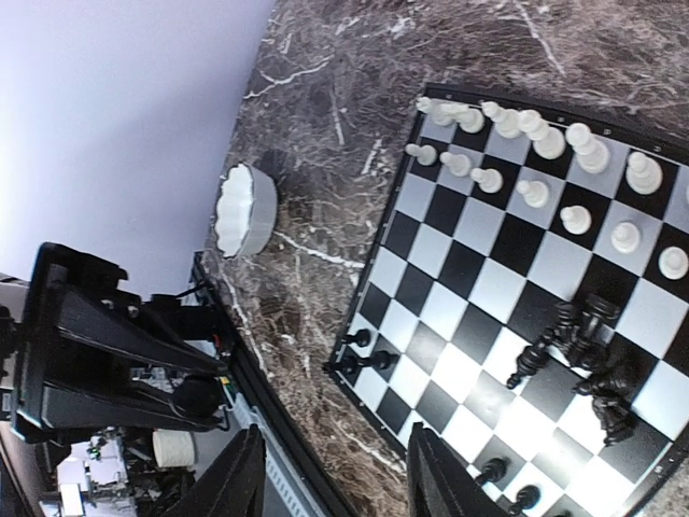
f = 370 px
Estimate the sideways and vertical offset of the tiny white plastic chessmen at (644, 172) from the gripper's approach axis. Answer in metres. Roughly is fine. Move the gripper 0.15 m to the right and 0.07 m up.
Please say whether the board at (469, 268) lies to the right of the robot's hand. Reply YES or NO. YES
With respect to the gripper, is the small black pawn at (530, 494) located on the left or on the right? Should be right.
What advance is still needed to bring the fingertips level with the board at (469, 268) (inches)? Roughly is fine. 6 in in the pointing direction.
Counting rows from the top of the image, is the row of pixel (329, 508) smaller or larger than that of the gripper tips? The row number is larger for pixel (329, 508).
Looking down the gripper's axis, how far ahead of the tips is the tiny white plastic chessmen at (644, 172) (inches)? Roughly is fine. 3 in.
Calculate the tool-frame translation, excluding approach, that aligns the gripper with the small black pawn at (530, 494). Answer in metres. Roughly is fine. The in-plane displacement from the gripper axis to the small black pawn at (530, 494) amounts to 0.12 m to the right and 0.12 m down.
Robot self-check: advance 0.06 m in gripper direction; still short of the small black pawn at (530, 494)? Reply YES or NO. NO
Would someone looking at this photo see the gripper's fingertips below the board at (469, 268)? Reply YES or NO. YES.
